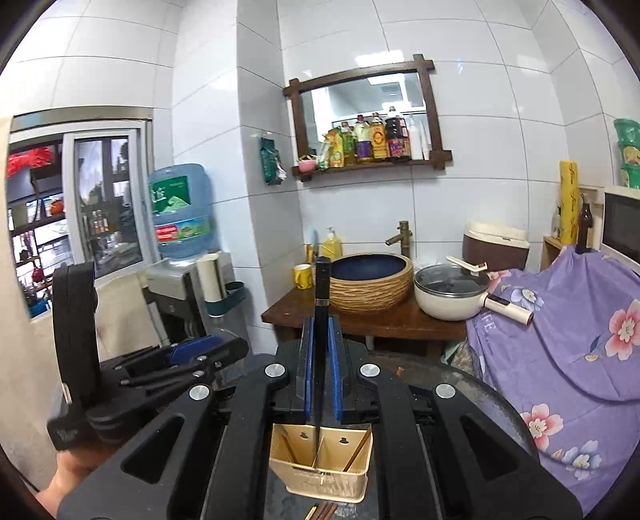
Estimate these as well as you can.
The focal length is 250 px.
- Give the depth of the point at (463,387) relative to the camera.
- 45.8 centimetres
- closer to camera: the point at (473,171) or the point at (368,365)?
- the point at (368,365)
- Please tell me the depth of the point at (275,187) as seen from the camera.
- 109.1 centimetres
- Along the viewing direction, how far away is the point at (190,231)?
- 87.6 centimetres
